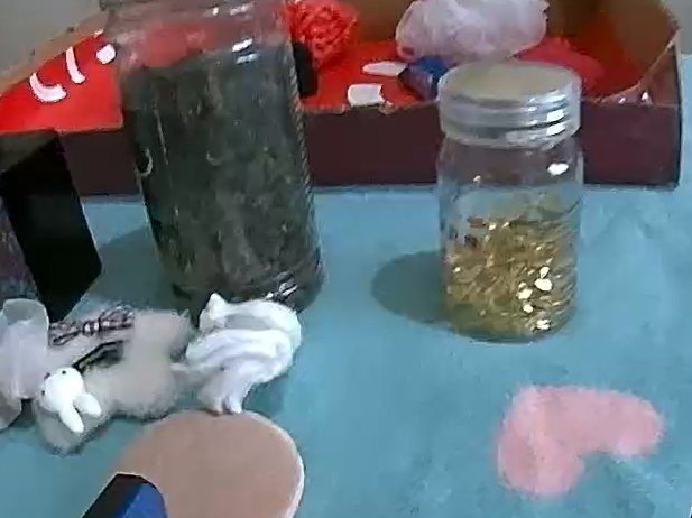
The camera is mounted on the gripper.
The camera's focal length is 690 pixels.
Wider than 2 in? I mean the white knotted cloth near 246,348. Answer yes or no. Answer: no
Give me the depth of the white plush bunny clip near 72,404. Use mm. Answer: Approximately 181 mm.
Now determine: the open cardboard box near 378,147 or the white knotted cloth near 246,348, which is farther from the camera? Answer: The open cardboard box is further.
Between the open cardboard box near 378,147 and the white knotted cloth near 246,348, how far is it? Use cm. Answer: Estimated: 14.2 cm.
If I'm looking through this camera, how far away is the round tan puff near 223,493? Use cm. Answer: It's about 16.0 cm away.
